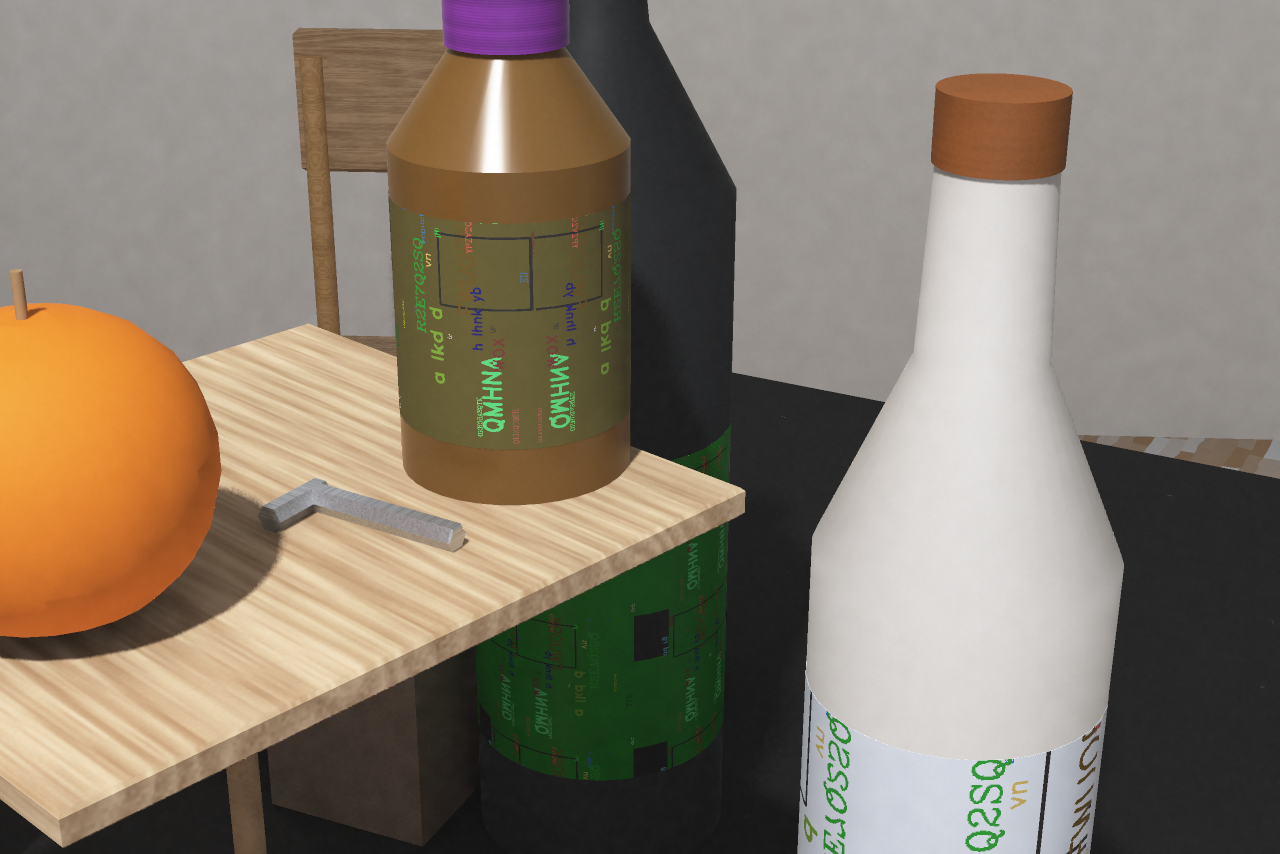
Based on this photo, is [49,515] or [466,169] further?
[466,169]

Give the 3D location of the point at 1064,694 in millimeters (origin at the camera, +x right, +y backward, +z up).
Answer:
(100, -430, -63)

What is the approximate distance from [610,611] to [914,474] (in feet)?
0.62

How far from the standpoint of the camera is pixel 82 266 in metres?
3.19

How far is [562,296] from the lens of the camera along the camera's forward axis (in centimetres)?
43.2

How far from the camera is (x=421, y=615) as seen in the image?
0.40 meters

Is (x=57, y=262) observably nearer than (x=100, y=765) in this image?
No

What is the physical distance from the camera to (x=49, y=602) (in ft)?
1.19

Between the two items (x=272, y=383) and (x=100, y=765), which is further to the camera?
(x=272, y=383)

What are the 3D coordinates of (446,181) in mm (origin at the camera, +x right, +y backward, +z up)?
(-44, -421, 56)

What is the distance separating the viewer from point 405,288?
44.2cm

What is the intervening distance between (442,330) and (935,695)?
5.68 inches

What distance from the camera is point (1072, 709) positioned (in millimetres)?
434

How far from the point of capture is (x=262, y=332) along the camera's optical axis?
3219mm

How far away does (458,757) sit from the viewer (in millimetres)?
661

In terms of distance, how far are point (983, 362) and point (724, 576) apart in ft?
0.73

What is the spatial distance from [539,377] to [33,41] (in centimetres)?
284.8
